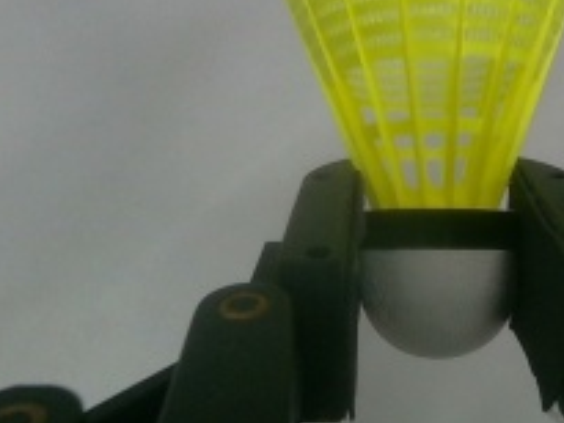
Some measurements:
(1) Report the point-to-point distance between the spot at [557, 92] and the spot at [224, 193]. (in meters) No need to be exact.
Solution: 0.14 metres
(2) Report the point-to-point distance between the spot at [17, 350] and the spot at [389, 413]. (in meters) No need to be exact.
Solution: 0.11 metres
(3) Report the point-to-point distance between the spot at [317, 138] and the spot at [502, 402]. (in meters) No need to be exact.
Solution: 0.11 metres
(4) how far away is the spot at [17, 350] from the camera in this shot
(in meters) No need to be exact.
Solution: 0.18 metres
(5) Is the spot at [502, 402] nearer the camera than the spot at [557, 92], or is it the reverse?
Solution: the spot at [502, 402]
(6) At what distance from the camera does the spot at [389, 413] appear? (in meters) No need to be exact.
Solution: 0.19 metres
